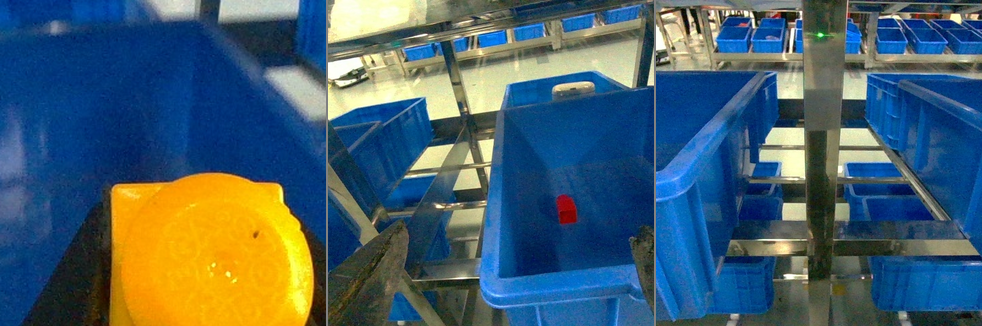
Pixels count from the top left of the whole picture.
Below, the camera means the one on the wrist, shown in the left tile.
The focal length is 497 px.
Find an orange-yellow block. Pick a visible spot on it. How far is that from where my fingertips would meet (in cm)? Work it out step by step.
Where the fingertips would meet: pixel (185, 223), depth: about 10.0 cm
Orange-yellow block: pixel (213, 277), depth: about 6.5 cm
Forward = object depth - fingertip depth = 6.5 - 10.0 = -3.5 cm
Right of the fingertips: about 0.1 cm
Down from the fingertips: about -0.1 cm
Straight-line distance = sqrt(forward^2 + right^2 + down^2) = sqrt((-3.5)^2 + 0.1^2 + (-0.1)^2) = 3.5 cm
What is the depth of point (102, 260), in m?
0.076
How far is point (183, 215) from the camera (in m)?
0.068
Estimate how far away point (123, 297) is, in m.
0.075
